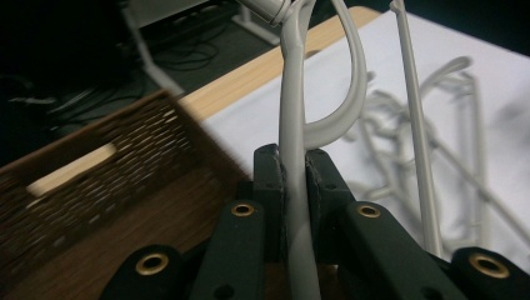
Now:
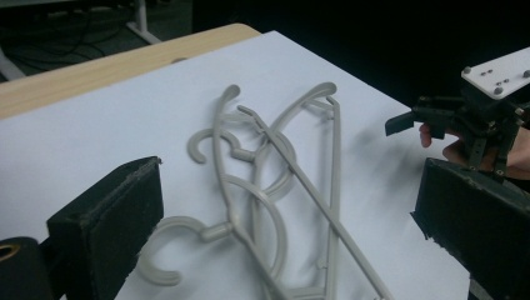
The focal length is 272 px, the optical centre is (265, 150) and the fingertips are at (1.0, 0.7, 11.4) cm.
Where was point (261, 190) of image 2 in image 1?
[408, 162]
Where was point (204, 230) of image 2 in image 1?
[369, 191]
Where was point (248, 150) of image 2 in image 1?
[389, 129]
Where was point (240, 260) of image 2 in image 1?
[399, 213]
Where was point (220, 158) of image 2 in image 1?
[369, 137]
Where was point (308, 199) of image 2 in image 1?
[449, 168]
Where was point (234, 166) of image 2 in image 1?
[380, 143]
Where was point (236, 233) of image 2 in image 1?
[395, 194]
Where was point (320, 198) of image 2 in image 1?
[464, 166]
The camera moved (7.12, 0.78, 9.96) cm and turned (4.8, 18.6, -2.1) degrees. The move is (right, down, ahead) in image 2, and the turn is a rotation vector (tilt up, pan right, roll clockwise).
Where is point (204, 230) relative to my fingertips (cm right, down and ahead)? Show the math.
In image 1: (369, 191)
Lens distortion: small
Corrected for the turn = (369, 191) rotated by (-4.8, -18.6, 2.1) degrees = (275, 213)
Parallax in x = 275 - 204 = 71 px
Pixels from centre = 275 - 265 = 10 px
Depth = (focal length * move right - pixels from centre * move ahead) / parallax = (272 * 7.12 - 10 * 9.96) / 71 = (1936.64 - 99.6) / 71 = 1837.04 / 71 = 25.9 cm
Right of the camera = (x - centre x) * depth / focal length = (204 - 265) * 25.9 / 272 = -5.8 cm
Down from the camera = (y - centre y) * depth / focal length = (230 - 150) * 25.9 / 272 = 7.6 cm
From the fingertips = (right, down, depth) - fingertips = (-5.8, 7.6, 25.9) - (1.0, 0.7, 11.4) = (-6.8, 6.9, 14.5) cm
Between the fingers? no
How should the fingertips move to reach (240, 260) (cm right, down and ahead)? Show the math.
In image 1: (399, 213)
Lens distortion: small
Corrected for the turn = (399, 213) rotated by (-4.8, -18.6, 2.1) degrees = (301, 233)
Parallax in x = 301 - 240 = 61 px
Pixels from centre = 301 - 265 = 36 px
Depth = (focal length * move right - pixels from centre * move ahead) / parallax = (272 * 7.12 - 36 * 9.96) / 61 = (1936.64 - 358.56) / 61 = 1578.08 / 61 = 25.9 cm
Right of the camera = (x - centre x) * depth / focal length = (240 - 265) * 25.9 / 272 = -2.4 cm
Down from the camera = (y - centre y) * depth / focal length = (260 - 150) * 25.9 / 272 = 10.5 cm
From the fingertips = (right, down, depth) - fingertips = (-2.4, 10.5, 25.9) - (1.0, 0.7, 11.4) = (-3.4, 9.8, 14.5) cm
Between the fingers? no
